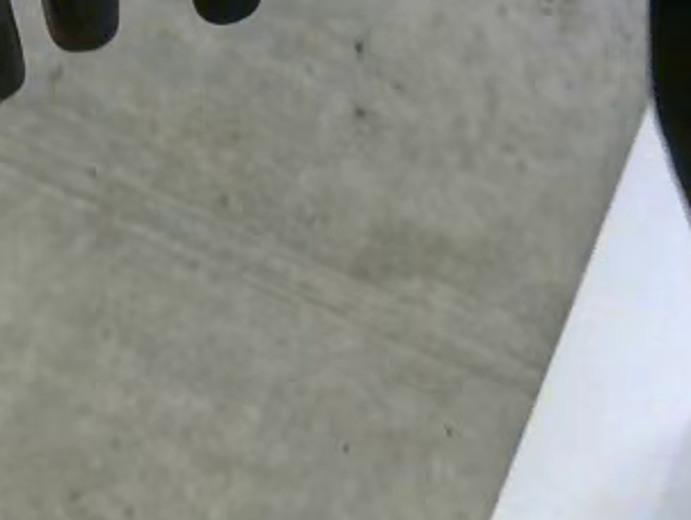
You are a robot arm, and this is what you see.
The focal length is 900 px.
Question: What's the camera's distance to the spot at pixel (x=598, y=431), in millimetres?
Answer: 405

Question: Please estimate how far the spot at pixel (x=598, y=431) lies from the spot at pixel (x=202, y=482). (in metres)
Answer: 0.202

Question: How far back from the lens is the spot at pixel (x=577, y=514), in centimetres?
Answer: 38.6

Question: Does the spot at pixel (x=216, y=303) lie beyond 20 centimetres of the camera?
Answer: Yes

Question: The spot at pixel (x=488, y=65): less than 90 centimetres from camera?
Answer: Yes

